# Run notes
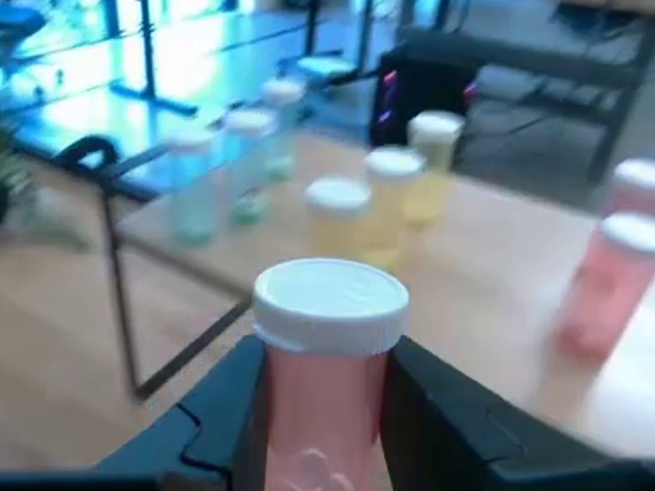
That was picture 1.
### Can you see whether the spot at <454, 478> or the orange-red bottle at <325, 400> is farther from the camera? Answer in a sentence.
It's the orange-red bottle at <325, 400>.

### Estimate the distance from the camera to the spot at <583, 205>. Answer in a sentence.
It's 8.7 feet away.

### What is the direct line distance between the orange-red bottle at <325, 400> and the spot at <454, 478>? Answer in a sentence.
I get 0.1 feet.

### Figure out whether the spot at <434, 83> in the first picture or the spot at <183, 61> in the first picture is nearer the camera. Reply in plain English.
The spot at <434, 83> in the first picture, by the look of it.

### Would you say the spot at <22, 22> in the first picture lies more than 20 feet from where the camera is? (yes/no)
no

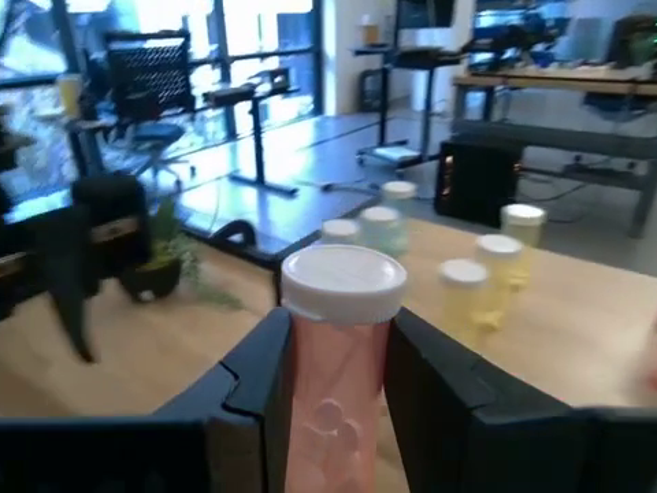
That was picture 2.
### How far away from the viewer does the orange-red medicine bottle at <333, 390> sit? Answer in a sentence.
It's roughly 0.3 feet from the lens.

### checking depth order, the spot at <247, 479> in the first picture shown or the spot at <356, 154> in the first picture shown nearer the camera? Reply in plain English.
The spot at <247, 479> in the first picture shown, I think.

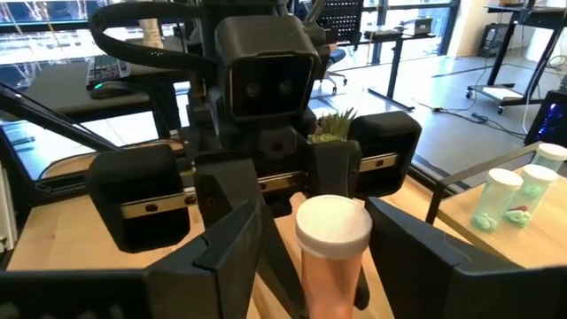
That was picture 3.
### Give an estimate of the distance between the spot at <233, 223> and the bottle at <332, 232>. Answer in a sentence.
The distance is about 0.1 feet.

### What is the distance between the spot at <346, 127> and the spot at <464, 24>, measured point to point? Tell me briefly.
roughly 17.4 feet

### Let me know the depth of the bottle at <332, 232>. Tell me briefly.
Somewhere near 0.3 feet.

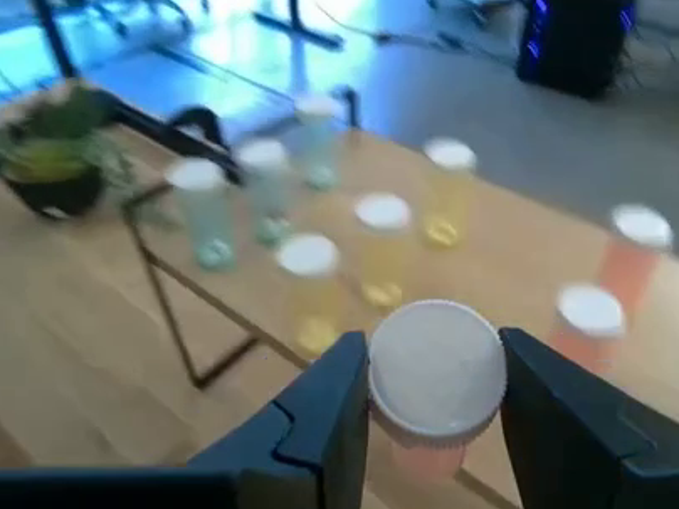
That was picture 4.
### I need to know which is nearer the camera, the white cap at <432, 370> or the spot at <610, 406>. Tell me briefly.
the spot at <610, 406>

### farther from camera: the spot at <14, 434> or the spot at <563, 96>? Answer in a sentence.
It would be the spot at <563, 96>.

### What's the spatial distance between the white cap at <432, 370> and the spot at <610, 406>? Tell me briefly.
approx 0.1 feet

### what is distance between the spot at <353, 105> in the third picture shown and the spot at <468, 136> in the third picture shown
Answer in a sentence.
They're about 4.0 feet apart.

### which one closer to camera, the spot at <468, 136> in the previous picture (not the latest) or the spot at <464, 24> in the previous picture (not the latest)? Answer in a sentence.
The closer one is the spot at <468, 136> in the previous picture (not the latest).

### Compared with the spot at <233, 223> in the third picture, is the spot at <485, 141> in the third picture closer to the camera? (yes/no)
no

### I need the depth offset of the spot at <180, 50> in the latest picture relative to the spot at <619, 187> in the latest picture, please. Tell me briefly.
Around 3.9 feet deeper.

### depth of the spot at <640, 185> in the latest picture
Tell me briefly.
Roughly 6.9 feet from the viewpoint.

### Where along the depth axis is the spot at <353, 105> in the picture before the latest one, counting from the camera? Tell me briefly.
11.1 feet from the camera.

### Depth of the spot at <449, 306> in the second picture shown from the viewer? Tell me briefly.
Looks like 0.9 feet.

